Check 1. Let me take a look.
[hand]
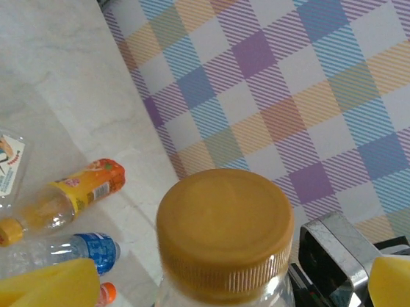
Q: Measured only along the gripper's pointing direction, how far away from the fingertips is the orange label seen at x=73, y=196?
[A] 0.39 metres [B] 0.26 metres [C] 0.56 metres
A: B
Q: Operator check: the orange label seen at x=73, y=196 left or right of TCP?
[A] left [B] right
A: A
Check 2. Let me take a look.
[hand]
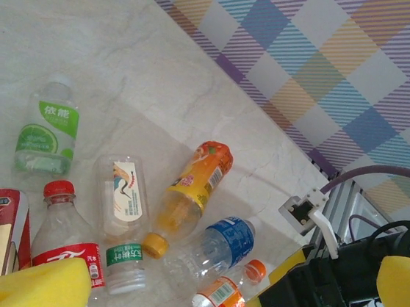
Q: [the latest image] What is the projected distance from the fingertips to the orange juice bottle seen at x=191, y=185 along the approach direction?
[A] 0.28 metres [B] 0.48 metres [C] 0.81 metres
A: A
